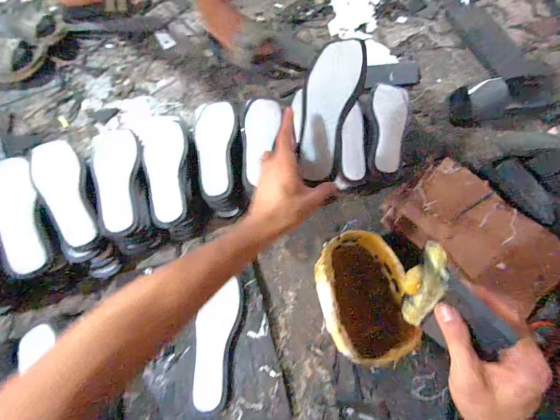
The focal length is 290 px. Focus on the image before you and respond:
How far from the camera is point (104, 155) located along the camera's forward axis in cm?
56.4

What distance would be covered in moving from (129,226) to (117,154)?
0.486 feet

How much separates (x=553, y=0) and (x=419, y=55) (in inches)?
24.63

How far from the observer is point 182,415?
0.50 m

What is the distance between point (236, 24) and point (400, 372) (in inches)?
35.88

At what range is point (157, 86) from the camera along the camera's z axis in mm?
783

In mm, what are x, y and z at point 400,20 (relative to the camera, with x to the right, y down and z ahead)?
(373, -583, 899)

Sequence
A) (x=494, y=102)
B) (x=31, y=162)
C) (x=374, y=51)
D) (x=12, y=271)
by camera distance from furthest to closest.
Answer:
1. (x=374, y=51)
2. (x=494, y=102)
3. (x=31, y=162)
4. (x=12, y=271)

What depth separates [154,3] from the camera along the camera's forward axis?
890mm

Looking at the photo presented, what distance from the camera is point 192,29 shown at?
867 mm

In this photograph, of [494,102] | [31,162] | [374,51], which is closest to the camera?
[31,162]

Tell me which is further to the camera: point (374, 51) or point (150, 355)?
point (374, 51)

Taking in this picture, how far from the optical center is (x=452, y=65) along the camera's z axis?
81.3 centimetres

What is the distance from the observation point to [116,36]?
2.759 feet

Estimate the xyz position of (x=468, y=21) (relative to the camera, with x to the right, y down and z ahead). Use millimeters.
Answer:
(588, -588, 908)

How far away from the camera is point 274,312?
56.2cm

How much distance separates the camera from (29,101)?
0.75 meters

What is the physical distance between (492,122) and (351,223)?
45.5 centimetres

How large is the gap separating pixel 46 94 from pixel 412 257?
3.192 feet

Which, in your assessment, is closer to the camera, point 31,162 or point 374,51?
point 31,162

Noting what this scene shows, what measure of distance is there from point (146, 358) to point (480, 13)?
130.4cm

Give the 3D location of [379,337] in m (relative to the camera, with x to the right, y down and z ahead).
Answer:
(0.183, 0.234, 0.537)

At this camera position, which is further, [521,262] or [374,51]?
[374,51]
